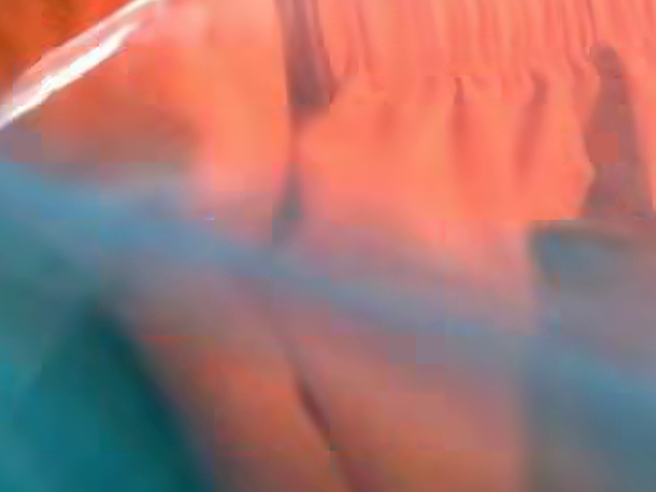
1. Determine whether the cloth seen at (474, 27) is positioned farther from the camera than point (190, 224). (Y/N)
Y
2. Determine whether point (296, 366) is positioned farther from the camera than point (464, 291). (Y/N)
N
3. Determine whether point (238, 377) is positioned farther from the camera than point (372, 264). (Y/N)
N
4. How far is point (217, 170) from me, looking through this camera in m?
0.084m
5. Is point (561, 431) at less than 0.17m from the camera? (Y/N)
Y
